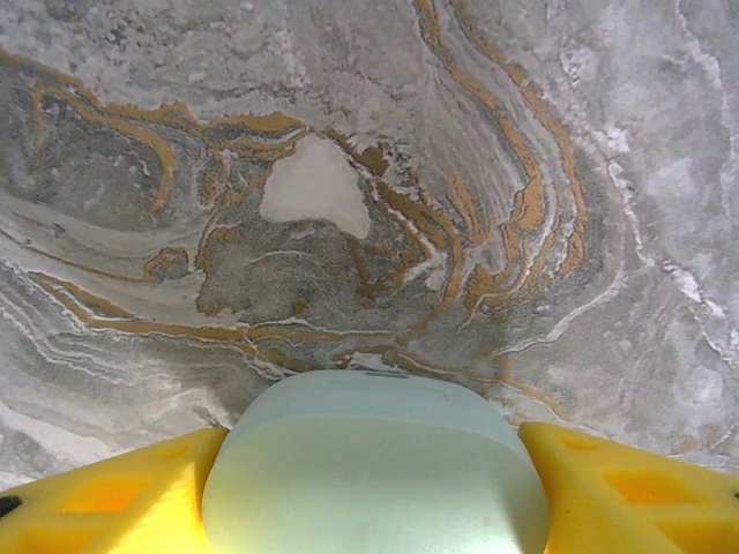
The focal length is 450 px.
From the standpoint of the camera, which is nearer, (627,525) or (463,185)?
(627,525)

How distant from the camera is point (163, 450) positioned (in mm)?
80

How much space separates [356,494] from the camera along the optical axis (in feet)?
0.232

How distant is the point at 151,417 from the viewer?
0.321 ft

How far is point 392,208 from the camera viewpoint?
88 mm

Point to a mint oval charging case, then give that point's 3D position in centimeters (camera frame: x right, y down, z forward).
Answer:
(373, 456), at (0.0, 2.8, 7.1)

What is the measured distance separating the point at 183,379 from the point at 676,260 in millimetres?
105

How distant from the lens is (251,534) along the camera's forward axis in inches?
2.83

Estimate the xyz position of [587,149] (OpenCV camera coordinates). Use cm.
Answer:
(4.1, -2.4, 8.5)

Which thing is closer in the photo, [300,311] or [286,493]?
[286,493]

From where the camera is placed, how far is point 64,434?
0.099 m

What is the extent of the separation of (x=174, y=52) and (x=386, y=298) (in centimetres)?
6.1

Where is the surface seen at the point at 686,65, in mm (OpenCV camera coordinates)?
(58, -39, 82)

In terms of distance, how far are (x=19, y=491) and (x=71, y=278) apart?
0.134ft

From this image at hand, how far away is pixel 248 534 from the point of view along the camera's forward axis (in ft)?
0.236

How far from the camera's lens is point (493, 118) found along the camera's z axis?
3.31 inches
